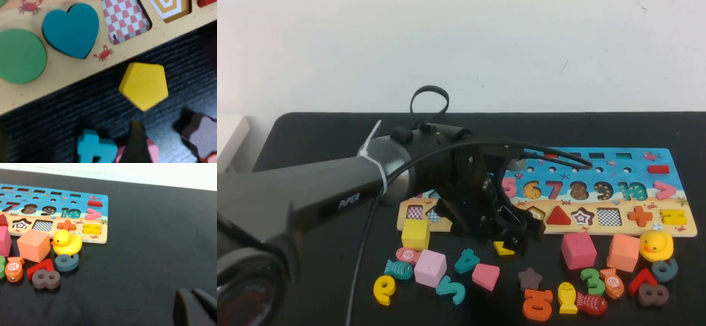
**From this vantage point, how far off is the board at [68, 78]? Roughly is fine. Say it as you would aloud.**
six inches

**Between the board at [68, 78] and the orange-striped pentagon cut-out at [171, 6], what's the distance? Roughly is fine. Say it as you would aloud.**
four inches

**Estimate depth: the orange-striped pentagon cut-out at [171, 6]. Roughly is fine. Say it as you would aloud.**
six inches

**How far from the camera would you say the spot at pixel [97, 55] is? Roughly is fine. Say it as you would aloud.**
six inches

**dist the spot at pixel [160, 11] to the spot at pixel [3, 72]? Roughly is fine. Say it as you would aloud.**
five inches

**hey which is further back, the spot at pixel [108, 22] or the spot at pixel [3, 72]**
the spot at pixel [108, 22]

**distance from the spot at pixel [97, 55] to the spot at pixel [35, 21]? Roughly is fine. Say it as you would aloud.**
two inches

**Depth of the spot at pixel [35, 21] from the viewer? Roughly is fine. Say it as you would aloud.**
five inches

